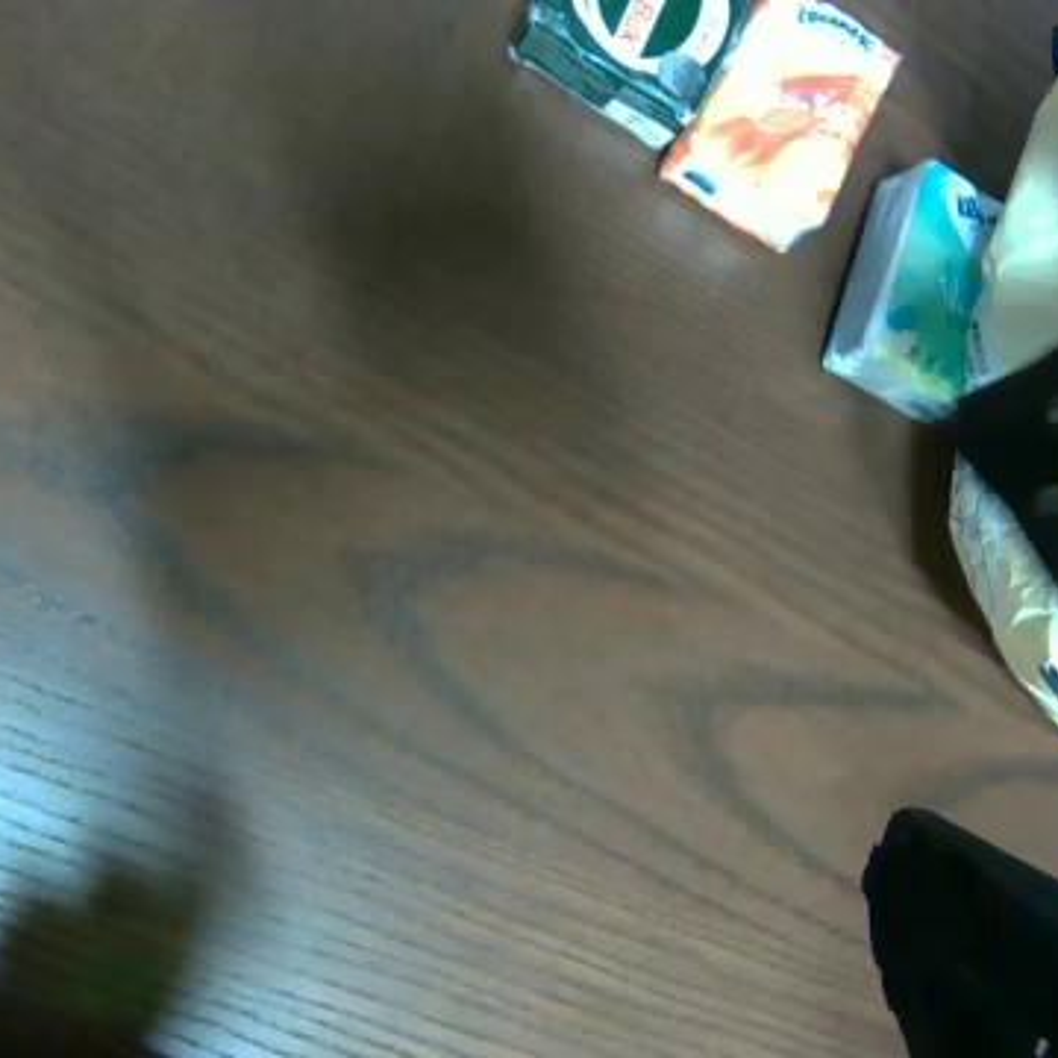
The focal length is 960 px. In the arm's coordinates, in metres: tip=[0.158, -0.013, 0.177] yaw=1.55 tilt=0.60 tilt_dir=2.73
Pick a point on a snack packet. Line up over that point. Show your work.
Snack packet: pixel (762, 151)
Where the gripper would land: (235, 706)
Gap right in the picture: about 0.158 m
Gap up in the picture: about 0.173 m
Picture right, in the arm's axes = (cos(yaw), sin(yaw)) = (cos(1.55), sin(1.55)) = (0.021, 1.000)
Picture up, in the arm's axes = (-sin(yaw), cos(yaw)) = (-1.000, 0.021)
Move = gap right * picture right + gap up * picture up = 0.158 * (0.021, 1.000) + 0.173 * (-1.000, 0.021) = (-0.170, 0.162) m
Goal = tip + move = (0.158, -0.013) + (-0.170, 0.162) = (-0.012, 0.149) m
Length of the move = sqrt((-0.170)^2 + 0.162^2) = 0.235 m
Lined up before the move (within 0.02 m)? 0.235 >= 0.02, so no
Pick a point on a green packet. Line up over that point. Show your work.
Green packet: pixel (633, 54)
Where the gripper would land: (235, 706)
Gap right in the picture: about 0.113 m
Gap up in the picture: about 0.197 m
Picture right, in the arm's axes = (cos(yaw), sin(yaw)) = (cos(1.55), sin(1.55)) = (0.021, 1.000)
Picture up, in the arm's axes = (-sin(yaw), cos(yaw)) = (-1.000, 0.021)
Move = gap right * picture right + gap up * picture up = 0.113 * (0.021, 1.000) + 0.197 * (-1.000, 0.021) = (-0.195, 0.117) m
Goal = tip + move = (0.158, -0.013) + (-0.195, 0.117) = (-0.037, 0.104) m
Length of the move = sqrt((-0.195)^2 + 0.117^2) = 0.227 m
Lined up before the move (within 0.02 m)? 0.227 >= 0.02, so no
